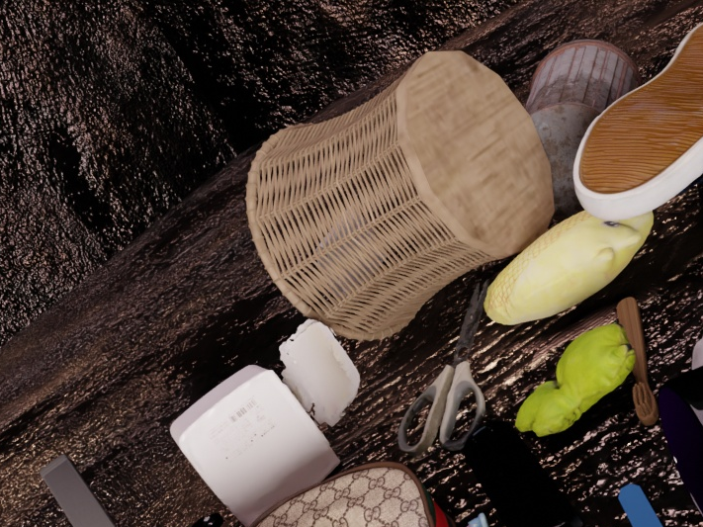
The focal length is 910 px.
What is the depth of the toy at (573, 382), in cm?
61.1
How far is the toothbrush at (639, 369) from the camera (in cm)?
63.0
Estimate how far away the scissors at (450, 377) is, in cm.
72.2
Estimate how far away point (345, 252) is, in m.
1.11
